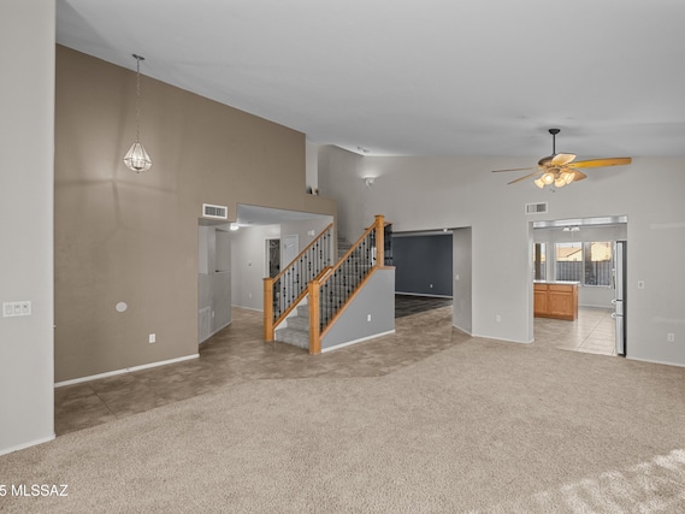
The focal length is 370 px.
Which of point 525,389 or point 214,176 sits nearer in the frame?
point 525,389

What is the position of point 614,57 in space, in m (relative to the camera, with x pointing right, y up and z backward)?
(1.94, 1.42, -2.59)

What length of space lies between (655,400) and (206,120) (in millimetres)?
6901

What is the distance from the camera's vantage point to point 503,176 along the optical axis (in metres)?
6.77

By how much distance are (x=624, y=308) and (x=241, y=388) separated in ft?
18.9

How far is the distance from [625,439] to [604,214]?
3845 mm

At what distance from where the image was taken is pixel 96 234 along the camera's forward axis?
15.7 feet

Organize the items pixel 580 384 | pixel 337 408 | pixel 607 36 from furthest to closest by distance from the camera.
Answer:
pixel 580 384 → pixel 337 408 → pixel 607 36

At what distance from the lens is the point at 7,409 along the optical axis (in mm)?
2887

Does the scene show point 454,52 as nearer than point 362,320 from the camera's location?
Yes

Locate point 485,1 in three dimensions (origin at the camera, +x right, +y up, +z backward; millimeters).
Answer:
(882, 1570, -2251)

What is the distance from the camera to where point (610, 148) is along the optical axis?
500cm

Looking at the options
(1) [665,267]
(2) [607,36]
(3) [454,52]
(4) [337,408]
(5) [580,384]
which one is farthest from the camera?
(1) [665,267]

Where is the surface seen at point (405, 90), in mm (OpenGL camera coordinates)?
(667, 1767, -3904)

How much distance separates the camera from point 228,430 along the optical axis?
3258 millimetres

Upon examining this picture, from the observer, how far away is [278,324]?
7.13 metres

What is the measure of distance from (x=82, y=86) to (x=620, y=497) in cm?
667

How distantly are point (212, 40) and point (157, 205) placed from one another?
260cm

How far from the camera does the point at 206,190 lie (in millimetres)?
5857

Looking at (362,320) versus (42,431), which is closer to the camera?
(42,431)

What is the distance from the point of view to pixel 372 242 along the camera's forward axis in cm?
738

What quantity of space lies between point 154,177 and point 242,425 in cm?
374

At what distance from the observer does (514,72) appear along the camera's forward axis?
122 inches
